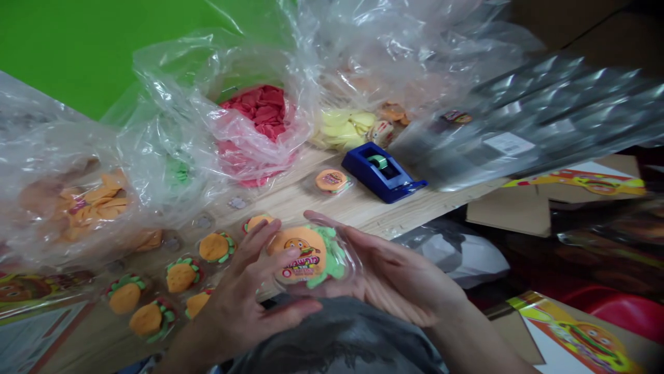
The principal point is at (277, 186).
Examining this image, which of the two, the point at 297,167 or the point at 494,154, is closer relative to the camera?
the point at 494,154

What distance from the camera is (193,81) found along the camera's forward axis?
31.1cm

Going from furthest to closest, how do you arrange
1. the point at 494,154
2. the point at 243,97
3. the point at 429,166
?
1. the point at 243,97
2. the point at 429,166
3. the point at 494,154

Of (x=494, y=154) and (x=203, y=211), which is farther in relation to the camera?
(x=203, y=211)

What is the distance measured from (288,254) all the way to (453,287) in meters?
0.12

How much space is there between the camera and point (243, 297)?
12.2 centimetres

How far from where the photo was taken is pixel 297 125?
0.31m

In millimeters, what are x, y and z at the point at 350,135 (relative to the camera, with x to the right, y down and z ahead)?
(158, -147, 349)

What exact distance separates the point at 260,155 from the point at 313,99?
17.5 cm

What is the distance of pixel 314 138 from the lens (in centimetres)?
36.9

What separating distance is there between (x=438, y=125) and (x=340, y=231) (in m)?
0.31

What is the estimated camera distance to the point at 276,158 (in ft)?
0.90

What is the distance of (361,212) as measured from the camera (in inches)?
12.84

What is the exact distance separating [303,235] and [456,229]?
3.003 feet

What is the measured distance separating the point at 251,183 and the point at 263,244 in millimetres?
249

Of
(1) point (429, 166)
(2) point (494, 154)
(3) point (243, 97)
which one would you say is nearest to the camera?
(2) point (494, 154)

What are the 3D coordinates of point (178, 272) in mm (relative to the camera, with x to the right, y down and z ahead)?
(-181, 209, 297)

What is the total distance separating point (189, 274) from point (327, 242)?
0.937ft

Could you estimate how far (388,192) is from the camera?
305mm

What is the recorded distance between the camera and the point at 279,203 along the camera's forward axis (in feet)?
1.19

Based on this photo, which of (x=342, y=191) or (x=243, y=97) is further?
(x=243, y=97)

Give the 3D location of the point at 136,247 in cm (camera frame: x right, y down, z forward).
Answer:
(-29.4, 16.9, 33.9)

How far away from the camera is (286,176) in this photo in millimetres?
387
